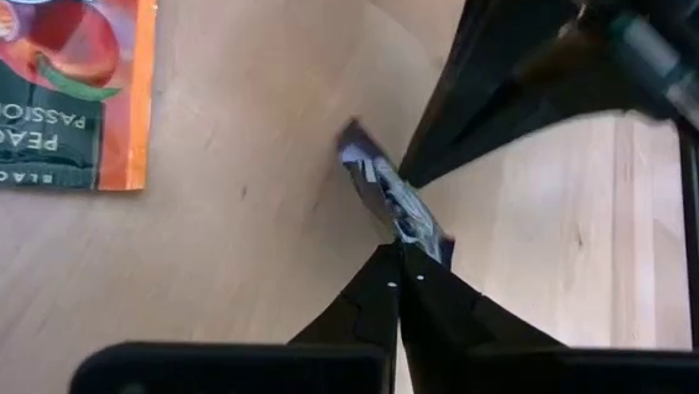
How far does the camera sit from pixel (x=168, y=238)? Answer in a sentence.
=> From where the picture was taken, pixel (x=168, y=238) is about 11.0 cm away.
ok so pixel (x=368, y=162) and pixel (x=438, y=275), which one is further away from the camera in this shot
Answer in a sentence.
=> In terms of distance to the camera, between pixel (x=368, y=162) and pixel (x=438, y=275) the larger belongs to pixel (x=368, y=162).
Could you estimate how far pixel (x=304, y=77) is from the camera? Tell me briefly.
=> The camera sees pixel (x=304, y=77) at a depth of 14.5 cm.
What is the depth value of pixel (x=26, y=154)? Tell me briefly.
=> The depth of pixel (x=26, y=154) is 9.5 cm.
Is the camera more than 9 cm away from pixel (x=197, y=234)? Write 1 for yes and 0 for no.
=> 1
What's the depth to pixel (x=557, y=45)? Tell me briefly.
=> The picture puts pixel (x=557, y=45) at a depth of 12.4 cm.
Straight-line distance, pixel (x=304, y=77) to pixel (x=168, y=238)? Tell me briefly.
=> The distance separating pixel (x=304, y=77) and pixel (x=168, y=238) is roughly 7.3 cm.
